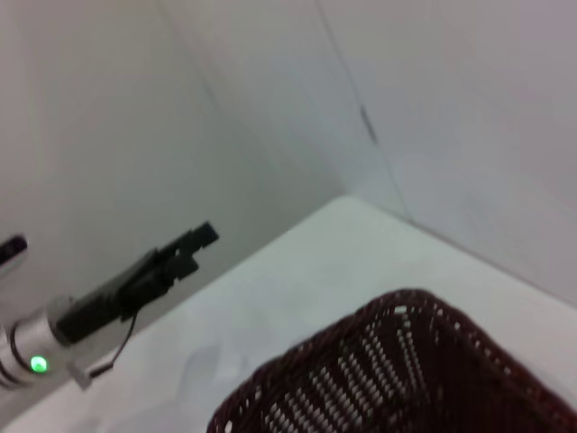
Q: From where the camera is, is the spot at pixel column 202, row 108 the more distant one compared to the spot at pixel column 486, row 76?
(A) Yes
(B) No
A: (A) Yes
Q: How far from the camera would you say the spot at pixel column 552, row 179 is?
(A) 19 inches
(B) 69 inches
(C) 132 inches
(D) 36 inches
A: (A) 19 inches
Q: Work out how far the spot at pixel column 543, row 330 is from the camera's viewpoint.
(A) 22 inches
(B) 82 inches
(C) 156 inches
(D) 43 inches
A: (A) 22 inches
Q: So how far away from us is the spot at pixel column 51, row 205 in this picture?
(A) 18 inches
(B) 4 inches
(C) 9 inches
(D) 38 inches
A: (D) 38 inches
Q: I want to know how far the spot at pixel column 486, row 76 is from the spot at pixel column 51, row 205.
(A) 14 inches
(B) 31 inches
A: (B) 31 inches
